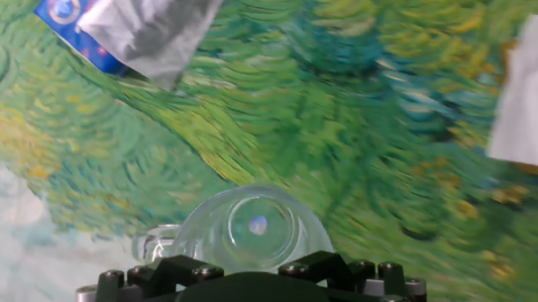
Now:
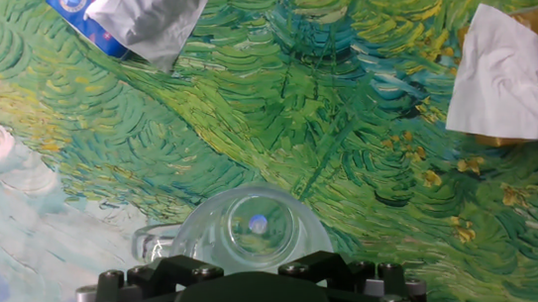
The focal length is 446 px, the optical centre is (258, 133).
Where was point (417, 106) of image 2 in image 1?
[450, 128]
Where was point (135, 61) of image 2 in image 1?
[134, 78]
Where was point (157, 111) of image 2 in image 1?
[157, 133]
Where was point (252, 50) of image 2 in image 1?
[265, 65]
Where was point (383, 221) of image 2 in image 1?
[410, 256]
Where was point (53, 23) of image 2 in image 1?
[43, 36]
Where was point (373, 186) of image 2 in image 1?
[399, 218]
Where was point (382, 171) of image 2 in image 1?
[410, 201]
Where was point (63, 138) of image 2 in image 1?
[53, 163]
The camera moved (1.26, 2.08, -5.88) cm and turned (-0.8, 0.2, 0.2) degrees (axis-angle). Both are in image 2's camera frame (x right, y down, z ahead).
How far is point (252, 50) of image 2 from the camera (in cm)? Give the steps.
In image 1: (265, 65)
Lens distortion: small
Without the rotation = (265, 65) rotated by (0.8, -0.2, -0.2) degrees = (263, 59)
Parallax in x = 263 - 252 = 11 px
Pixels from centre = 263 - 258 = 5 px
Depth = (focal length × move right - pixels from centre × move ahead) / parallax = (446 × 1.26 - 5 × (-5.88)) / 11 = (561.96 - (-29.4)) / 11 = 591.36 / 11 = 53.8 cm
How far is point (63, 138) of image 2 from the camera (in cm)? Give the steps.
In image 1: (53, 163)
Lens distortion: small
Without the rotation = (53, 163) rotated by (0.8, -0.2, -0.2) degrees = (51, 158)
Parallax in y = 158 - 138 = 20 px
Pixels from centre = 158 - 133 = 25 px
Depth = (focal length × move down - pixels from centre × move ahead) / parallax = (446 × 2.08 - 25 × (-5.88)) / 20 = (927.68 - (-147)) / 20 = 1074.68 / 20 = 53.7 cm
